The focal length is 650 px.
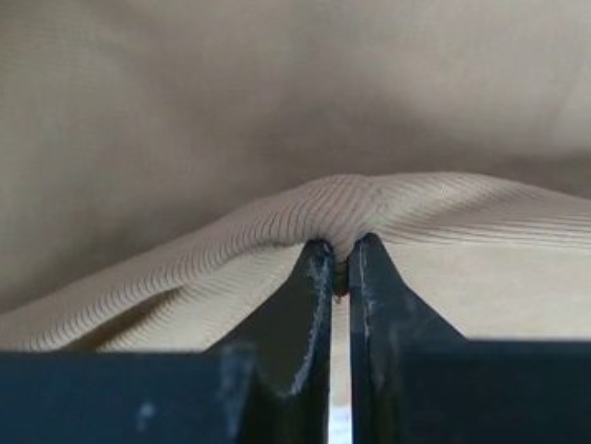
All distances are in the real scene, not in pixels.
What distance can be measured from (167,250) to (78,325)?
0.095 ft

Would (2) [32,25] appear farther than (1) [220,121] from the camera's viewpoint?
No

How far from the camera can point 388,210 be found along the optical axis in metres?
0.16

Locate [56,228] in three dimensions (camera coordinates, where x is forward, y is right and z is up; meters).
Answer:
(0.181, -0.063, -0.001)

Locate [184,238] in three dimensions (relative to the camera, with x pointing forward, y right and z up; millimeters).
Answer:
(179, -30, -4)

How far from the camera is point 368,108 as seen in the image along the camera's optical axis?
18.5cm

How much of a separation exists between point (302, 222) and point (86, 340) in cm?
6.9

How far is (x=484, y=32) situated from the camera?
0.18m

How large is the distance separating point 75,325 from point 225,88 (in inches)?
2.84

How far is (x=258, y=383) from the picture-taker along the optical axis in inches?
1.55

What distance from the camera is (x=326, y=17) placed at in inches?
6.70

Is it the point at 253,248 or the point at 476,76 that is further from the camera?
the point at 476,76

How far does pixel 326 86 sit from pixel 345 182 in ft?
0.11

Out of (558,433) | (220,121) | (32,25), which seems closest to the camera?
(558,433)

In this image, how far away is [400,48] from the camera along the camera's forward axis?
17.9 centimetres

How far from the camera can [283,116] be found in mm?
181

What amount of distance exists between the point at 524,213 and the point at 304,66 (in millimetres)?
72

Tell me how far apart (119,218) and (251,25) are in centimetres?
6.4

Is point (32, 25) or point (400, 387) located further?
point (32, 25)

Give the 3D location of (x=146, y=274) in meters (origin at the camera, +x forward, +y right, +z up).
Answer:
(0.172, -0.038, -0.013)

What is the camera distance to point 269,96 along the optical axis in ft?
0.58

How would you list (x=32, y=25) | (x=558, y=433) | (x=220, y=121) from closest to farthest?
(x=558, y=433), (x=32, y=25), (x=220, y=121)

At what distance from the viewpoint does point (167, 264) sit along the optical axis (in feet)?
0.56
